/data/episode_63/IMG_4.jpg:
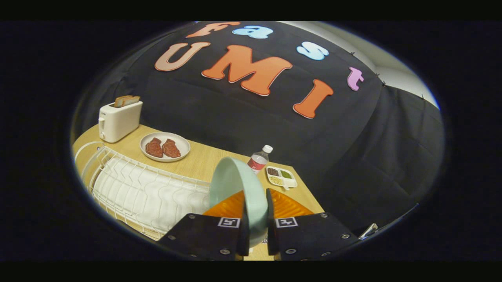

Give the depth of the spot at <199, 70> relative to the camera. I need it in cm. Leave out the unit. 44.1
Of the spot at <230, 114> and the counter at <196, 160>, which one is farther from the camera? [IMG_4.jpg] spot at <230, 114>
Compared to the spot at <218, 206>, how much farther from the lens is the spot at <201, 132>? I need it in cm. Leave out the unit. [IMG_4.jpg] 50.1
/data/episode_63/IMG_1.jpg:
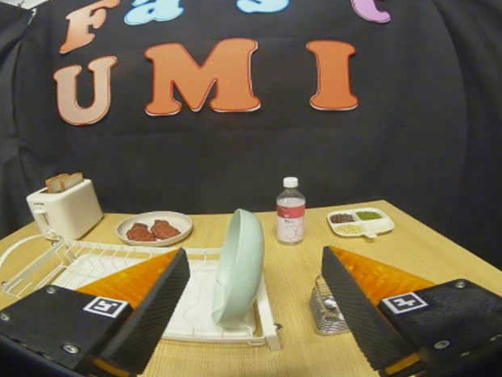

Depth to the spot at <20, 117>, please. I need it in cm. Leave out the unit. 65.8
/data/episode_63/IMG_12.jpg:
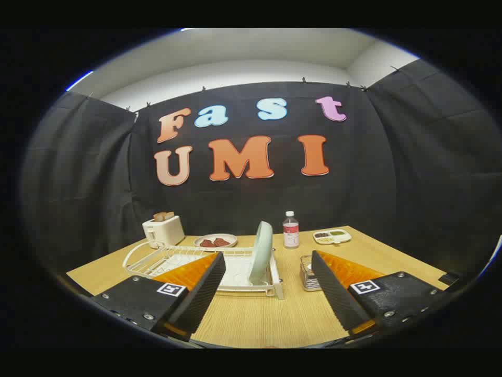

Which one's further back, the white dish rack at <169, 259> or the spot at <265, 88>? spot at <265, 88>
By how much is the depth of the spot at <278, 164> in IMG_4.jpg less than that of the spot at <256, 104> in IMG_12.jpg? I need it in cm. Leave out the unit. 12.7
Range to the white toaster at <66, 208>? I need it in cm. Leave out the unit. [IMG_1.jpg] 53.5
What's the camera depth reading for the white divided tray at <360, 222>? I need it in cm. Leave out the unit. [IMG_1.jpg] 63.6
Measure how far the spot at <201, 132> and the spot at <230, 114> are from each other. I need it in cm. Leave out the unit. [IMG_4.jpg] 17.9
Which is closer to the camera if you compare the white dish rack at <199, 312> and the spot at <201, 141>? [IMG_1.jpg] white dish rack at <199, 312>
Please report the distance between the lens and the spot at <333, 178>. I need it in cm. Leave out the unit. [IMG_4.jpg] 84.7
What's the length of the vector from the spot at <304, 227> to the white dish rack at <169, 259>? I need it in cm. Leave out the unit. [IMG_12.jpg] 68.5
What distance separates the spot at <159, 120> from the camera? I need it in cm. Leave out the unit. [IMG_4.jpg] 52.6
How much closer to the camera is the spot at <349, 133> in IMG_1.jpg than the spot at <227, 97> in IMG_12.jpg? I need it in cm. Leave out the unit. 15.4
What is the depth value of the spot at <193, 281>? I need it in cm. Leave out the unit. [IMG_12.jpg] 8.7
